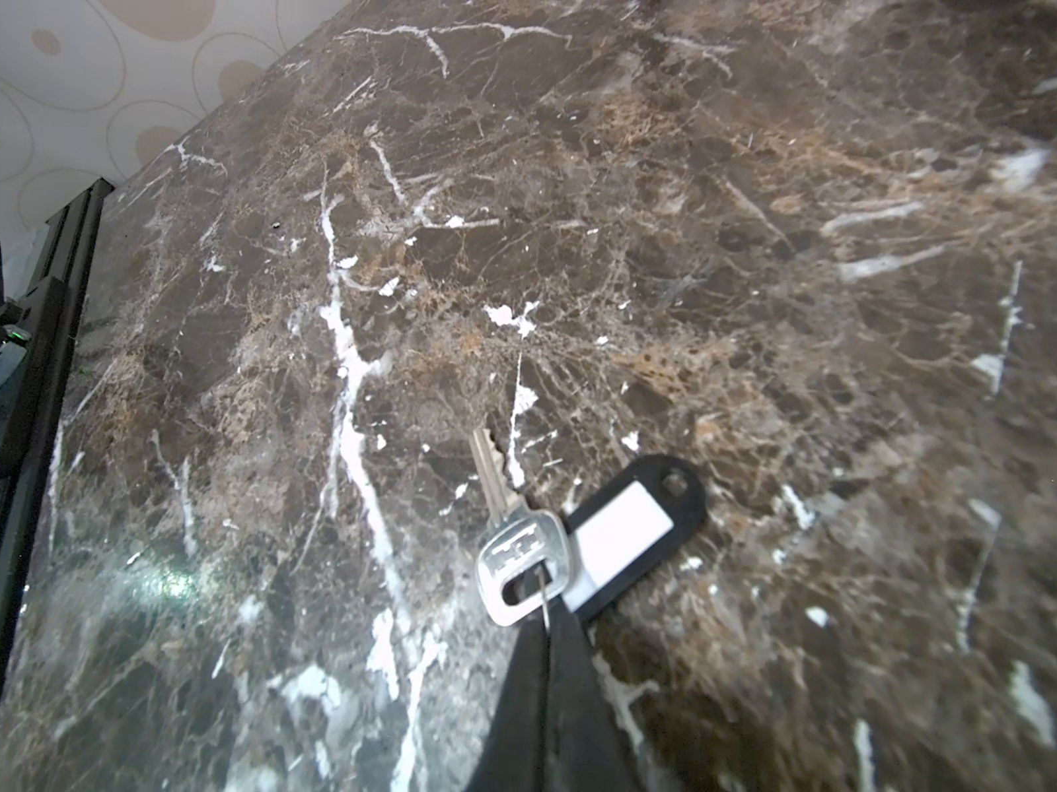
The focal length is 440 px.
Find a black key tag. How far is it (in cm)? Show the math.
Position in the image: (632, 523)
Endpoints: (577, 569), (695, 473)
Span in the image = √((695 - 577)² + (569 - 473)²) = 152 px
Real span ≈ 3.5 cm
Distance = focal length × real span / span in the image = 440 × 3.5 / 152 = 10.1 cm
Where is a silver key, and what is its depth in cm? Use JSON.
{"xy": [531, 540], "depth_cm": 11.0}
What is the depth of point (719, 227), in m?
0.140
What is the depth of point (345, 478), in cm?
14.7
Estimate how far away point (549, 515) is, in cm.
11.2
